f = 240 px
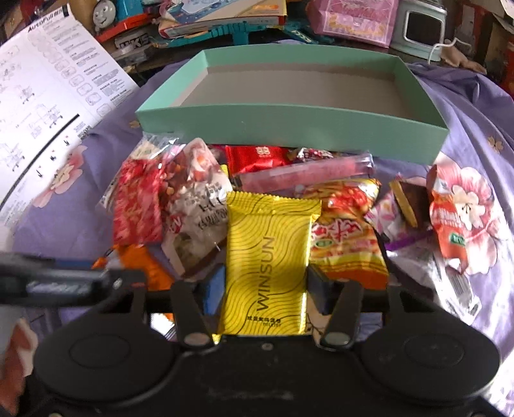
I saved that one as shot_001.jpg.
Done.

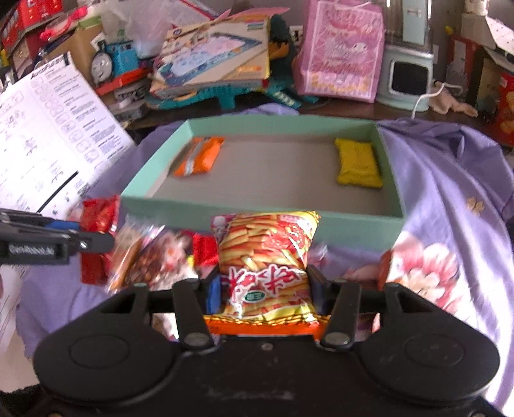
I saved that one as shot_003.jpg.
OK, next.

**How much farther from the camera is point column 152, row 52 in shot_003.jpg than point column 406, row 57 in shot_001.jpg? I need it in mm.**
134mm.

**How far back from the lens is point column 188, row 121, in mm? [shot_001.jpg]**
~258mm.

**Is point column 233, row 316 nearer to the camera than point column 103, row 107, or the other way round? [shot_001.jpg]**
Point column 233, row 316.

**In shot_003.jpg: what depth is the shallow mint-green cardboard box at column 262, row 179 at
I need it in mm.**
~381mm.

